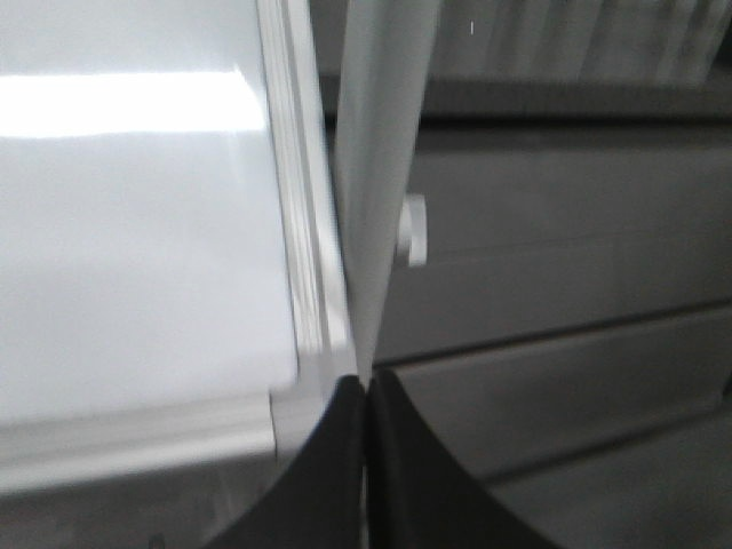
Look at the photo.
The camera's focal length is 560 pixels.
Depth comparison of point x=472, y=232 and point x=121, y=159: the farther is point x=472, y=232.
In this image, the depth of point x=21, y=318 is roughly 18 cm.
From where the picture was taken, point x=101, y=187 is about 19 cm away.
Comparing how far point x=579, y=175 and point x=403, y=256 are from the camera, the farther is point x=579, y=175.
The distance of point x=403, y=256 from point x=101, y=187 is about 11 cm.
The straight-line distance between point x=47, y=72 and point x=21, y=318 is 8 cm.
